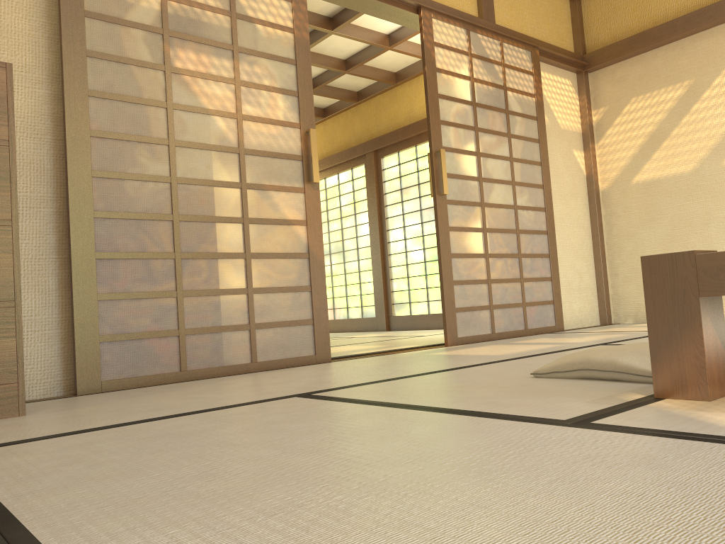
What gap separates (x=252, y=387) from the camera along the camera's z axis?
8.01 feet

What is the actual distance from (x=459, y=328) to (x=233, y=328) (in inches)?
64.9

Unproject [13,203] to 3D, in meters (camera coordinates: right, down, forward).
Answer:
(-1.17, -0.23, 2.10)

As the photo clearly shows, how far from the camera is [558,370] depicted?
80.3 inches

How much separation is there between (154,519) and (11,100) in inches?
71.2

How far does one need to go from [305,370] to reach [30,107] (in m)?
1.69

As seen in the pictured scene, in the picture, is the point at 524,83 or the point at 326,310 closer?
the point at 326,310

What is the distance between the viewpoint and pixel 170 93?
3007 millimetres

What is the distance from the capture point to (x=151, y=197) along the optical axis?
9.54 ft

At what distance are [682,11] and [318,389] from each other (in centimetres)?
453

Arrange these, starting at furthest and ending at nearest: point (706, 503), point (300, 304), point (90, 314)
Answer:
1. point (300, 304)
2. point (90, 314)
3. point (706, 503)

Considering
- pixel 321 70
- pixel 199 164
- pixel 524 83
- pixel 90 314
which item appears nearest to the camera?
pixel 90 314

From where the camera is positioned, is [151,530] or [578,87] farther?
[578,87]

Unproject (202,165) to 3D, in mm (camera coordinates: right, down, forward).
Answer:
(-788, -524, 3085)

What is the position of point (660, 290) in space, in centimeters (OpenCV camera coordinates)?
(72, 5, 152)

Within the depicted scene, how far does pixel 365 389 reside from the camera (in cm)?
212

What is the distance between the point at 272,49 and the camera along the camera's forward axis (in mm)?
3413

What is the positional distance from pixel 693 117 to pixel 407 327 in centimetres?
372

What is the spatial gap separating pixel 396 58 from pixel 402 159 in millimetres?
1147

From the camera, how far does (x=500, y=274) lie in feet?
14.7

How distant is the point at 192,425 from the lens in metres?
1.63

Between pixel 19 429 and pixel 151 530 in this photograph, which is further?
pixel 19 429

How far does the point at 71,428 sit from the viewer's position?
1.73 metres
